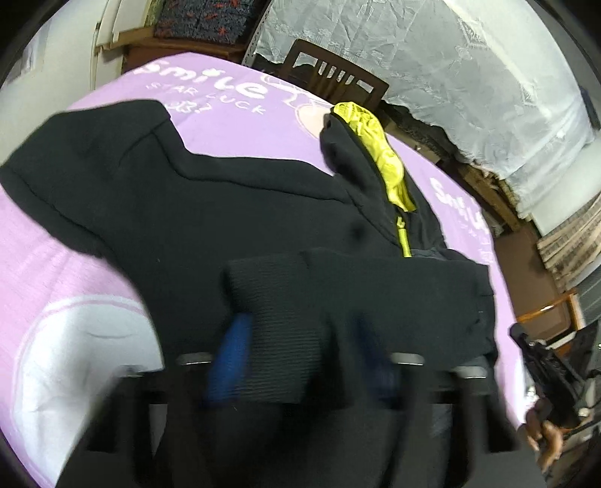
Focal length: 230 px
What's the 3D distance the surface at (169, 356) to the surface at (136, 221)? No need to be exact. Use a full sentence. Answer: A string stretched from the surface at (169, 356) to the surface at (136, 221) would measure 0.08m.
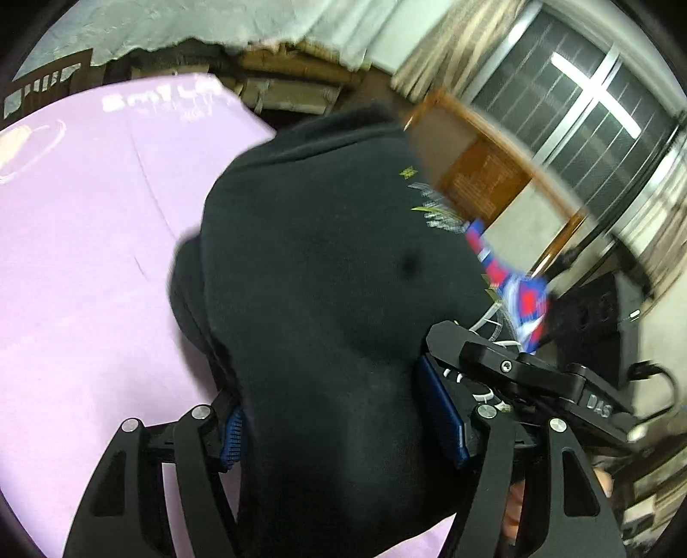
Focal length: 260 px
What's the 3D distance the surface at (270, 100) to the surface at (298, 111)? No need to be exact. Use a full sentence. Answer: A string stretched from the surface at (270, 100) to the surface at (298, 111) would measure 0.20m.
